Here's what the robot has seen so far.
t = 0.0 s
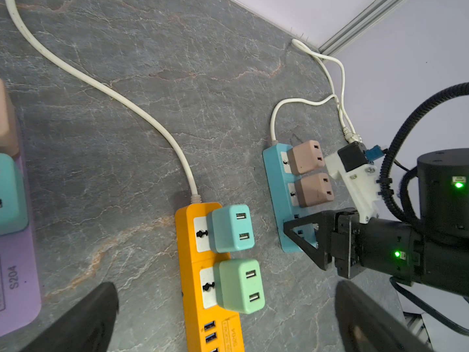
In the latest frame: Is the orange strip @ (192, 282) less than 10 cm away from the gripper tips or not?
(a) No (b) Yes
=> a
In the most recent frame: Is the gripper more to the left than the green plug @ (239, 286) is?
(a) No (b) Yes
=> b
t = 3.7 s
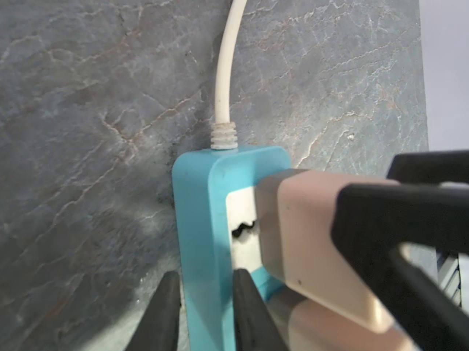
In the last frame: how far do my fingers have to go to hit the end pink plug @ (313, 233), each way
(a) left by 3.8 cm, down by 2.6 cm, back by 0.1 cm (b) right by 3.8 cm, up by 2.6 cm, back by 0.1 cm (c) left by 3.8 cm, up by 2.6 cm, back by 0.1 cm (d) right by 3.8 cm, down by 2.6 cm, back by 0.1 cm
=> b
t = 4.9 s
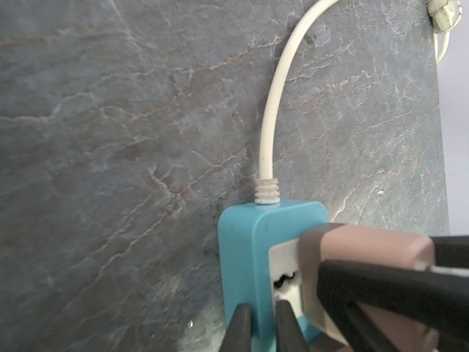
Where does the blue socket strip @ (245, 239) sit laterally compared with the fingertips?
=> Left by 0.4 cm.
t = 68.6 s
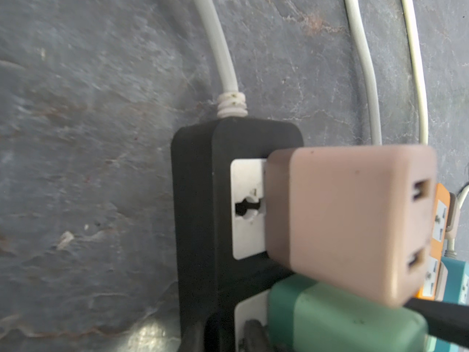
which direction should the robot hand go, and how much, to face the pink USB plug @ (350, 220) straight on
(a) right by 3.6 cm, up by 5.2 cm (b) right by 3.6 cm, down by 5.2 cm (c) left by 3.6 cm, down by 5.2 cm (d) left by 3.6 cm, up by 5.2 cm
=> a
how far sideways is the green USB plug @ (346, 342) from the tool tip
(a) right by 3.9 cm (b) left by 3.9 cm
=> a
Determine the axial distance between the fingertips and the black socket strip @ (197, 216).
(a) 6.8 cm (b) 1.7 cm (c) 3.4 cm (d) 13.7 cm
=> b
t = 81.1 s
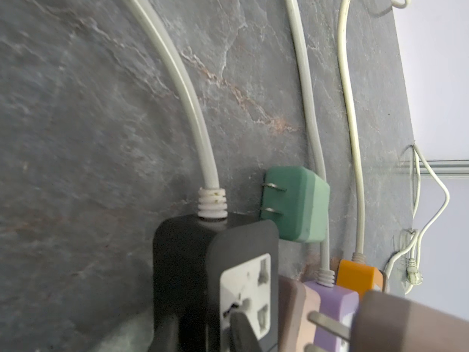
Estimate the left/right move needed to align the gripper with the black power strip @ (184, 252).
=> Left by 0.4 cm.
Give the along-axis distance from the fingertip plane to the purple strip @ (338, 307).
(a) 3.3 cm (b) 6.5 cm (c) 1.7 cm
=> b
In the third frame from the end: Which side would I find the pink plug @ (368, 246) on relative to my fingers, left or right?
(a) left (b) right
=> b
